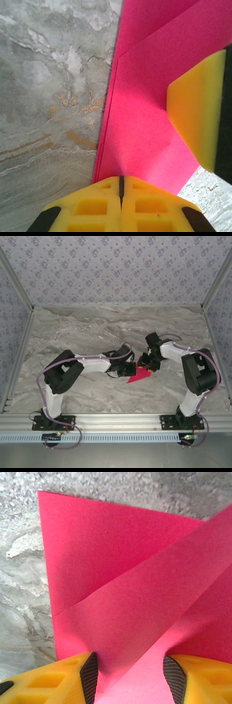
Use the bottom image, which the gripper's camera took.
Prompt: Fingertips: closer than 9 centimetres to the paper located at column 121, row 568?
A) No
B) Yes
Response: B

